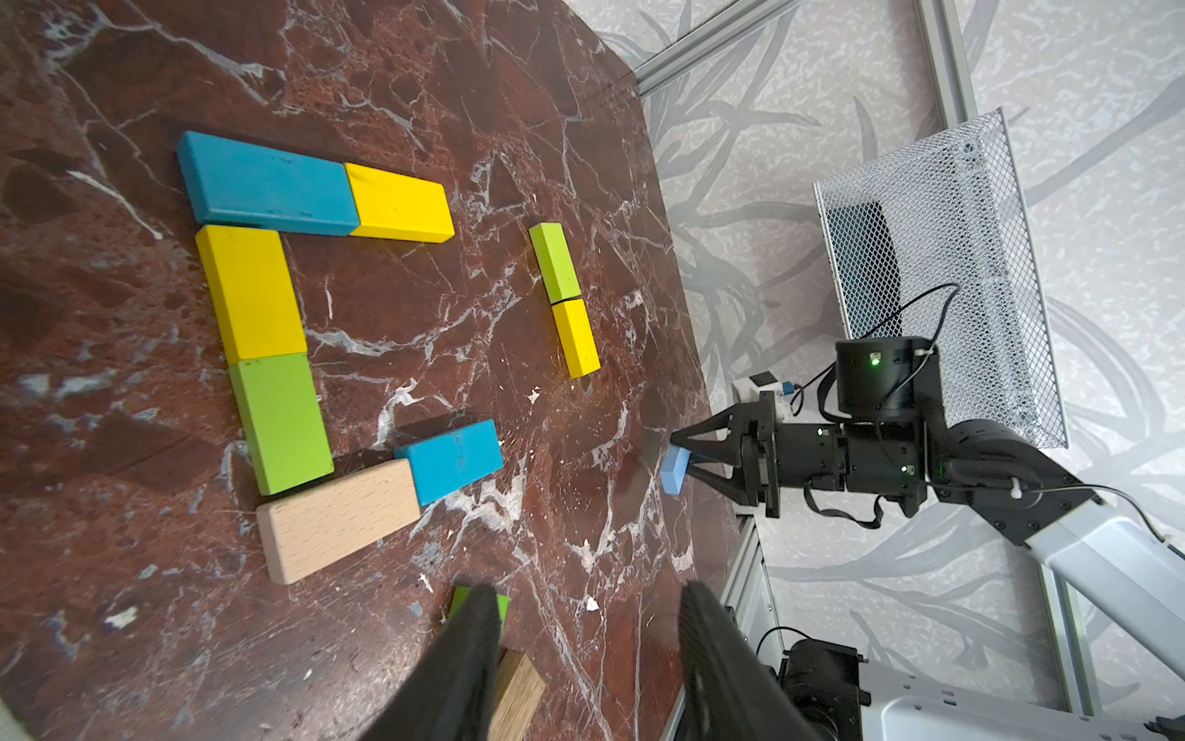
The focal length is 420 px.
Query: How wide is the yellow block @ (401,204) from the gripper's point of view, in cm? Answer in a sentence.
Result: Measured across, the yellow block @ (401,204) comes to 3.5 cm.
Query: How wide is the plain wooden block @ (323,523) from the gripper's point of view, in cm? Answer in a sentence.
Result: Measured across, the plain wooden block @ (323,523) comes to 3.0 cm.
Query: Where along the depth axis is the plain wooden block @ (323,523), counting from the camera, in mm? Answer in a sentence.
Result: In camera coordinates, the plain wooden block @ (323,523) has a depth of 170 mm.
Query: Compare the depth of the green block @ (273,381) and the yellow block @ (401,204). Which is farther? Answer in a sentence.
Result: Measured from the camera, the farther of the green block @ (273,381) and the yellow block @ (401,204) is the yellow block.
